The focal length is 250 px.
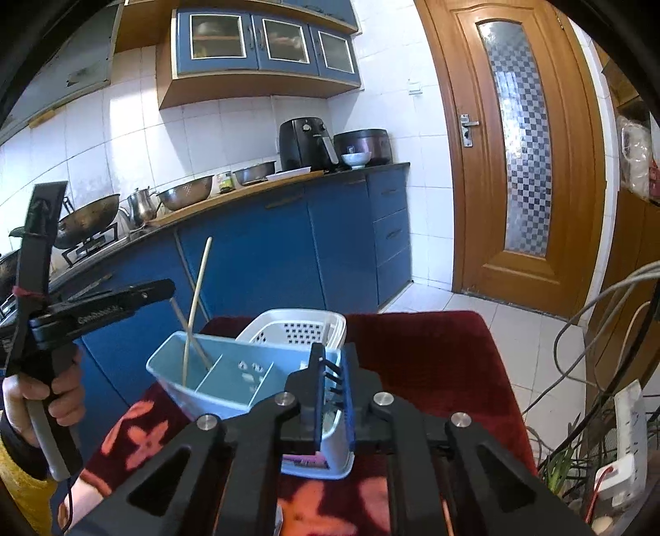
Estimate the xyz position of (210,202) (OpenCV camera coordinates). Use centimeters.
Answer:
(-33.2, -23.4, 61.8)

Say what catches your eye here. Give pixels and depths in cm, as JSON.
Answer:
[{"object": "caddy", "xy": [219, 388], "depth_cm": 21.7}, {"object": "cloth", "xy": [433, 355], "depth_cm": 34.4}]

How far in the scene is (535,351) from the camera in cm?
89.0

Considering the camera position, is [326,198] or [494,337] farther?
[494,337]

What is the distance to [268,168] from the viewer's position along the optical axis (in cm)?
100.8

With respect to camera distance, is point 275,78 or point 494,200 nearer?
point 275,78

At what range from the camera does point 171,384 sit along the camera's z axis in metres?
0.176

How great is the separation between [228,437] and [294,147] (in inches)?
47.45

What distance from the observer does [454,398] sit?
268 mm

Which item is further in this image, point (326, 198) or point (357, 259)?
point (357, 259)

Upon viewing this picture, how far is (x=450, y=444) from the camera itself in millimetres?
61

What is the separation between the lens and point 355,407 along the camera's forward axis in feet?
0.262

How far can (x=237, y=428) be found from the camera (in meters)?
0.068

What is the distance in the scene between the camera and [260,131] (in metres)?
1.164

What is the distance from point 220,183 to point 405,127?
3.449ft

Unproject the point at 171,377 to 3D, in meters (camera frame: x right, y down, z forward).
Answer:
(-0.172, 0.098, 0.222)

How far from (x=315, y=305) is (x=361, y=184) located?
0.580 metres

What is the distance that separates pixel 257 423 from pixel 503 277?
59.46 inches
